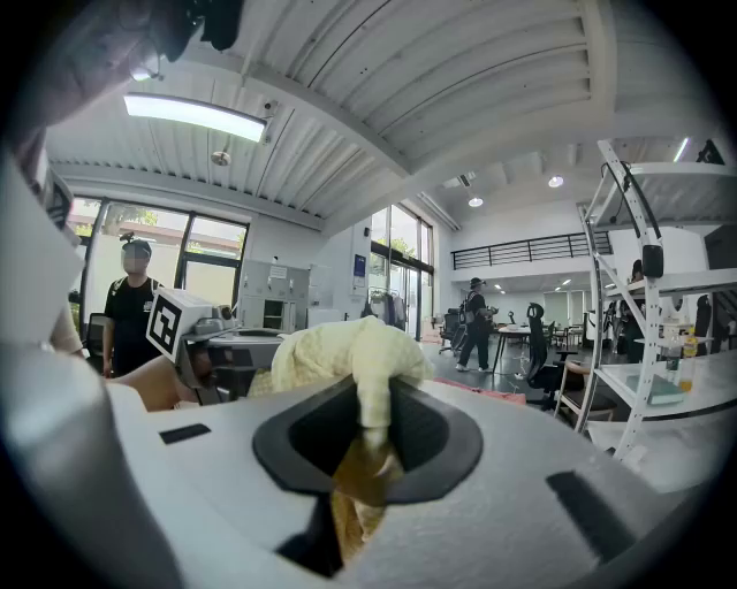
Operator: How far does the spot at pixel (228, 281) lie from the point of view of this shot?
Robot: 224.2 cm
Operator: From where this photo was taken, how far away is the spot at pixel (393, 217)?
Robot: 520.7 cm
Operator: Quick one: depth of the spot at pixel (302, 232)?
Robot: 288.4 cm
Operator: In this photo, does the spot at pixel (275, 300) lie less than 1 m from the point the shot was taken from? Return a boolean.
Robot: false
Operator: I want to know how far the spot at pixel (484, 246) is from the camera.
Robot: 632.7 cm
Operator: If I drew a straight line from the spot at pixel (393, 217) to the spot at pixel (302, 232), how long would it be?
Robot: 325.4 cm
